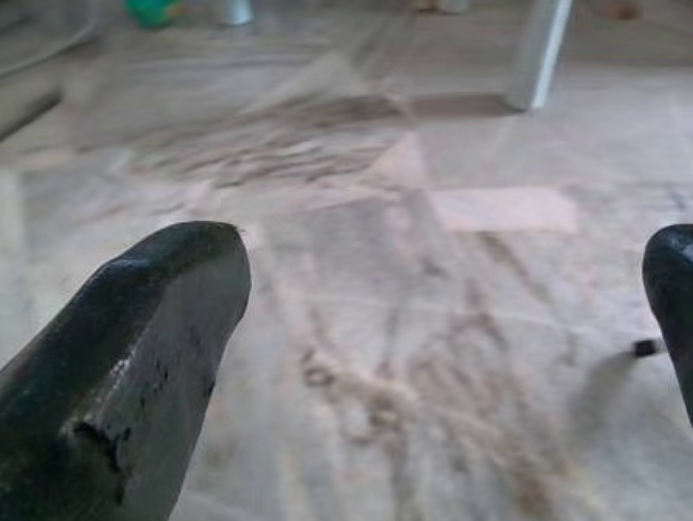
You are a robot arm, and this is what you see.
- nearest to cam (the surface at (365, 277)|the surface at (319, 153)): surface at (365, 277)
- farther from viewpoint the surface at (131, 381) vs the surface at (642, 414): surface at (642, 414)
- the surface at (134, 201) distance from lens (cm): 115
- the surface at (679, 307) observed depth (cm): 9
